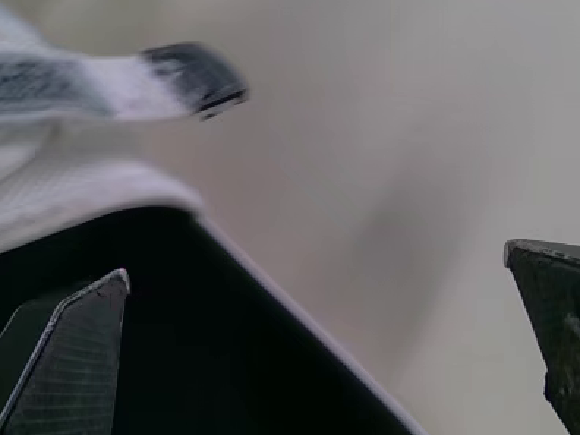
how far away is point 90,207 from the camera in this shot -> I'd say 4.8 in.
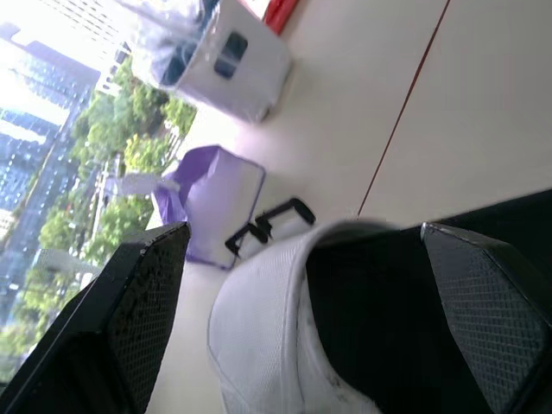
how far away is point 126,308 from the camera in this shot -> I'd say 2.3 in.
